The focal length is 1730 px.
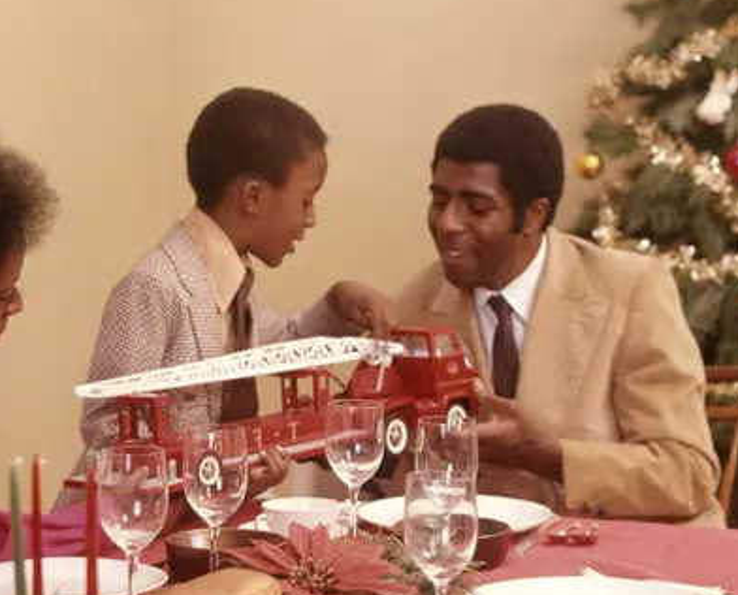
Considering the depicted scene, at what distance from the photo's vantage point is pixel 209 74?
5481 millimetres

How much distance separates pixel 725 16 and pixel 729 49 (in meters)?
0.14

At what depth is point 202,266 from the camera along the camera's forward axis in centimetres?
299

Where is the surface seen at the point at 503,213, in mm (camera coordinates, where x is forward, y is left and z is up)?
(3184, -247, 154)

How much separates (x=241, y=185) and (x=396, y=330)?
41 centimetres

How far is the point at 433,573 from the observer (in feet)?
5.84

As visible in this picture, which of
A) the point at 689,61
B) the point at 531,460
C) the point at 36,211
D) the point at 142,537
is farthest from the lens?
the point at 689,61

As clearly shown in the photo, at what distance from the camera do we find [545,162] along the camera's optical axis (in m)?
3.23

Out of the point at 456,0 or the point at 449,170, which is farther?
the point at 456,0

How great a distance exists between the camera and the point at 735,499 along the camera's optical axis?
14.5 feet

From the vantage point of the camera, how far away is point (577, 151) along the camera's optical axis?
16.9ft

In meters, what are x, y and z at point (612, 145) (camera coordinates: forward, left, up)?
(4.49, -0.63, 0.39)

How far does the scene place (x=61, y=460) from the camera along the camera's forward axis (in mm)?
5127

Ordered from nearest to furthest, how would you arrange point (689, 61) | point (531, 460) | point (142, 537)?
point (142, 537) < point (531, 460) < point (689, 61)

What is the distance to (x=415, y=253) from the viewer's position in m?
5.29

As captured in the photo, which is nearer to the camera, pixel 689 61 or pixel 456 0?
pixel 689 61

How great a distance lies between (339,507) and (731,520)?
242 centimetres

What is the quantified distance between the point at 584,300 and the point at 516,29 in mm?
2140

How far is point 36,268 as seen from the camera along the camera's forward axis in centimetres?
493

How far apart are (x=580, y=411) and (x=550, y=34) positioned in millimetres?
2256

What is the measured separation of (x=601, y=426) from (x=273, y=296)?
7.83 ft

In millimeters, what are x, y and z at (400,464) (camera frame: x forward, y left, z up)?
(3064, -55, -297)

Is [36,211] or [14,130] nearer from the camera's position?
[36,211]
